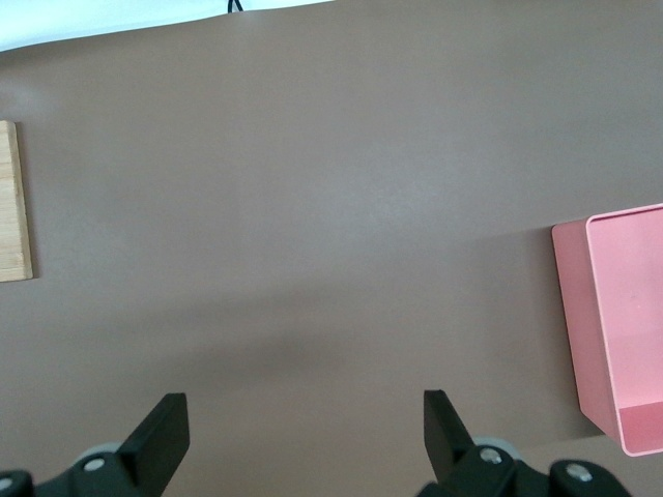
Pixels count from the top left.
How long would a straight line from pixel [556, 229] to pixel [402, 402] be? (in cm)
35.2 cm
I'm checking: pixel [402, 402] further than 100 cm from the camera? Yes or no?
no
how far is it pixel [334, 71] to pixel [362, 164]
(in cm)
14.6 cm
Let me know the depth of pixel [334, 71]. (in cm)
60.6 cm
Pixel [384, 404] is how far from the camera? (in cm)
61.9 cm
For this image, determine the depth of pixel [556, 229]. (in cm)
59.8 cm
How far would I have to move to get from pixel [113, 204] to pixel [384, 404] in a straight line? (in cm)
51.8 cm
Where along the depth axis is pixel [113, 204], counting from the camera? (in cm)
61.0 cm
